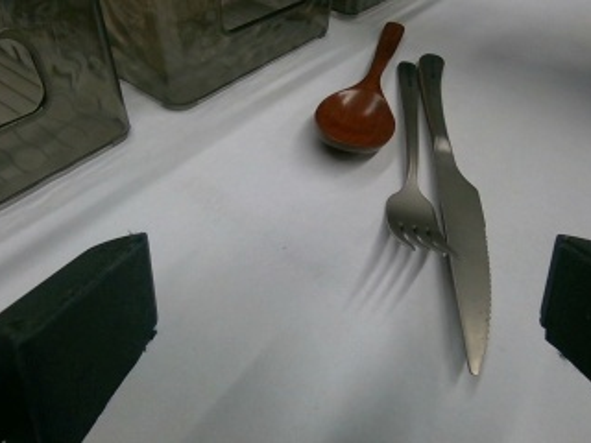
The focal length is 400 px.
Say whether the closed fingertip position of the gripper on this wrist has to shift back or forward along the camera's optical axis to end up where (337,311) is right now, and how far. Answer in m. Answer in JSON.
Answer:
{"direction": "forward", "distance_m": 0.034}

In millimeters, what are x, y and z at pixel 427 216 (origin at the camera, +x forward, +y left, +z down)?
(178, -60, -2)

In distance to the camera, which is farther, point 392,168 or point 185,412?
point 392,168

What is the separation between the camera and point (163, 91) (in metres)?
0.211

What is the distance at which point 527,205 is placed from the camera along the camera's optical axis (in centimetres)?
19.5

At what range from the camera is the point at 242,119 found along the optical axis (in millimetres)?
218

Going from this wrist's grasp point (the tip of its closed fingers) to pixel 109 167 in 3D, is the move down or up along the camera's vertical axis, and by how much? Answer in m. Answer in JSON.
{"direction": "up", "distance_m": 0.032}

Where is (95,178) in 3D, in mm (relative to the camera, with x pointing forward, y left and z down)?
(180, 88, -19)

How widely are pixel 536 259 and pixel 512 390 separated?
0.065 meters

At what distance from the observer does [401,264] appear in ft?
0.538

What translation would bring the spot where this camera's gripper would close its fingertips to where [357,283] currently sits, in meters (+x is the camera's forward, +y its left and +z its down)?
(0.043, -0.010, 0.017)

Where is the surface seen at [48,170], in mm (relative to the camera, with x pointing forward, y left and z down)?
(173, 104, -21)

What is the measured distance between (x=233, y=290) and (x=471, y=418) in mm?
91

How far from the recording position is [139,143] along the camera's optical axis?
0.198 m

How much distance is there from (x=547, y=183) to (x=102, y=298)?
0.220 metres

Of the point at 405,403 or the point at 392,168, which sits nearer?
the point at 405,403

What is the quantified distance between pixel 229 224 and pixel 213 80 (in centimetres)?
9.7

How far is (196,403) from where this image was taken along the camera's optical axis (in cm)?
12.3

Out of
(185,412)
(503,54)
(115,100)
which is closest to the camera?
(185,412)

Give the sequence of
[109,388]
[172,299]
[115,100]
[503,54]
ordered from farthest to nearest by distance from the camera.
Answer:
[503,54] > [115,100] > [172,299] > [109,388]

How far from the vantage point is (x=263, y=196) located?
7.15 inches

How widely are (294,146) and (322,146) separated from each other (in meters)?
0.015

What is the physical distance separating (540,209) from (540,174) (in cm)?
2.9

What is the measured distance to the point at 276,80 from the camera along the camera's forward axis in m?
0.247

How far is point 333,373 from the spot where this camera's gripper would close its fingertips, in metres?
0.047

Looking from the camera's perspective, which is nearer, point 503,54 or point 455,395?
point 455,395

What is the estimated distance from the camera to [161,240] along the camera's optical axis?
0.161 metres
